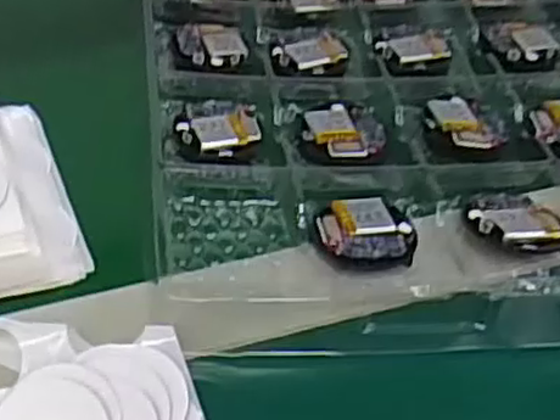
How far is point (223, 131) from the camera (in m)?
0.40
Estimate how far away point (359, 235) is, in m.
0.35
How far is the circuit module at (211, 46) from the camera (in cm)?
45.0
